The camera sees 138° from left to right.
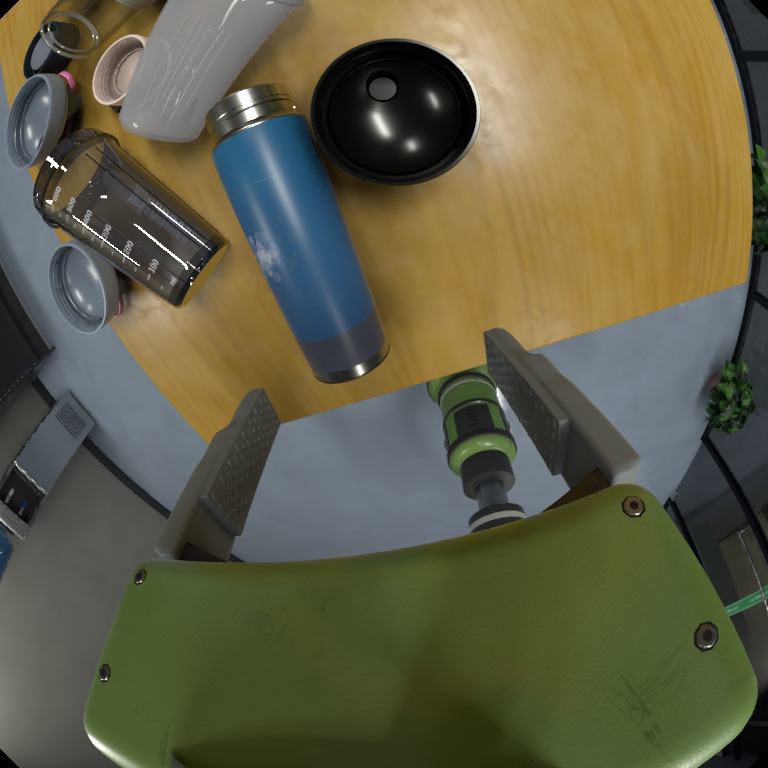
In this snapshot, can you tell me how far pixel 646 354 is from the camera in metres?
1.145

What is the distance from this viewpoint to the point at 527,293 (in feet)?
0.856

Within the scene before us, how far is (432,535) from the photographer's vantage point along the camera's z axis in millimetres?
2159

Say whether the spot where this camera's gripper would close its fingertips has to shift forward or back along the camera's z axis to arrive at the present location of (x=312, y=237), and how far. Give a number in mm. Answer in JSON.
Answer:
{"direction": "forward", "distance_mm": 32}

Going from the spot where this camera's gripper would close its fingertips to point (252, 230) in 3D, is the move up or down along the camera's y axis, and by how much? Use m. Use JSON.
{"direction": "up", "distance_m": 0.095}

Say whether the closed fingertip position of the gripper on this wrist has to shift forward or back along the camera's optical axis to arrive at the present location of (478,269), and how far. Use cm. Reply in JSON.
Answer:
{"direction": "forward", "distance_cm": 10.4}

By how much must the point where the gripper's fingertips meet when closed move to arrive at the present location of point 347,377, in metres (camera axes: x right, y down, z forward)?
(-0.023, -0.003, 0.093)

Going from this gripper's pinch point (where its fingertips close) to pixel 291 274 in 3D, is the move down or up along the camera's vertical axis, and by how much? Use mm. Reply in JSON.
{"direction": "up", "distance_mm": 68}

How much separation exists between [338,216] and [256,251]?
59 millimetres

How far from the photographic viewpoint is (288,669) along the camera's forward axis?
2.9 centimetres

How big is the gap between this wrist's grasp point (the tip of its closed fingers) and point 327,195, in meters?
0.126

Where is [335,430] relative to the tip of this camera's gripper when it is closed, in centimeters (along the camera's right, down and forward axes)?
(-22.1, 21.8, 131.4)

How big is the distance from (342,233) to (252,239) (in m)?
0.059

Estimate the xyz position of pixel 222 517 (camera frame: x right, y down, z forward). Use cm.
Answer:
(-5.4, 4.4, 9.0)

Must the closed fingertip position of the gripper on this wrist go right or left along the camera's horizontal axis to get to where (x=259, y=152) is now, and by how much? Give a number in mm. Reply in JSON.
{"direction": "left", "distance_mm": 67}

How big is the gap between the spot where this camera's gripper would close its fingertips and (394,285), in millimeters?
143

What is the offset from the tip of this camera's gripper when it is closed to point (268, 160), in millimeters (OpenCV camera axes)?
(-62, -127, -2)

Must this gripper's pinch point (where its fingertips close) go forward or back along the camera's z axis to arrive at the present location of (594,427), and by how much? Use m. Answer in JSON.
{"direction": "back", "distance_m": 0.078}

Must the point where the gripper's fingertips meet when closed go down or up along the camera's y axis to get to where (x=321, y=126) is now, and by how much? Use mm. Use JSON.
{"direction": "up", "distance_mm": 154}

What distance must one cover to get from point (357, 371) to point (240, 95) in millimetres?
209
